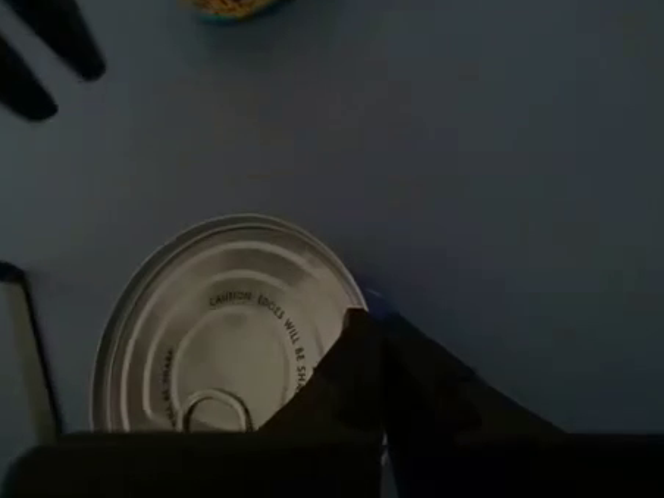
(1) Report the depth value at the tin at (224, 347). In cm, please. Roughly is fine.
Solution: That's 13 cm.
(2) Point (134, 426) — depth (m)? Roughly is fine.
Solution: It's roughly 0.13 m from the lens.
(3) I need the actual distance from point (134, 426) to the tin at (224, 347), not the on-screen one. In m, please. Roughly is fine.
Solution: It's about 0.03 m.
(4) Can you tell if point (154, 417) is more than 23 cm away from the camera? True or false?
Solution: False
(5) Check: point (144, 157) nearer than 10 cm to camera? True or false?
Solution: False
